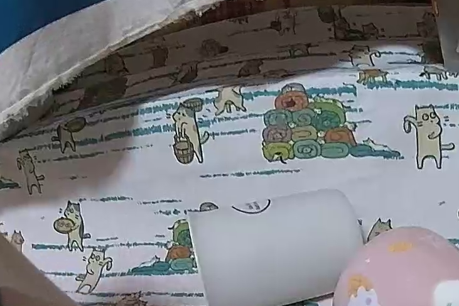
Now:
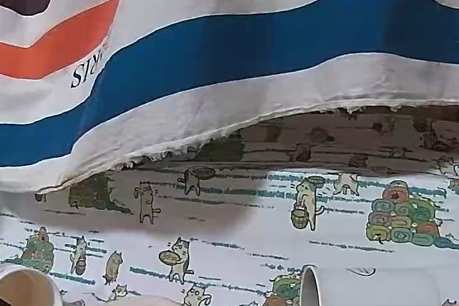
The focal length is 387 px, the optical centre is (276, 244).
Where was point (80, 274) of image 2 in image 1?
out of view
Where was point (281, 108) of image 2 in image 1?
[134, 30]
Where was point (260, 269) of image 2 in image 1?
[155, 217]
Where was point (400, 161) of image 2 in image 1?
[301, 59]
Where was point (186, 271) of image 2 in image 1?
[83, 235]
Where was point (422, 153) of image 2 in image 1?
[330, 45]
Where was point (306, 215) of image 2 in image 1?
[190, 146]
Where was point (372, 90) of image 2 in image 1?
out of view
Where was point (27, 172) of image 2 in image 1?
out of view
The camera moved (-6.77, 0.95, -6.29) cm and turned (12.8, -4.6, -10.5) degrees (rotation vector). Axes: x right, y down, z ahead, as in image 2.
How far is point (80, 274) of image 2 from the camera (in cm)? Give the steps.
In image 1: out of view, so can't triangulate
Depth by eye ≈ 46.4 cm
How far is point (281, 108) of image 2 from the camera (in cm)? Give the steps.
In image 1: (134, 30)
Lens distortion: too large to triangulate
Depth by eye ≈ 35.2 cm
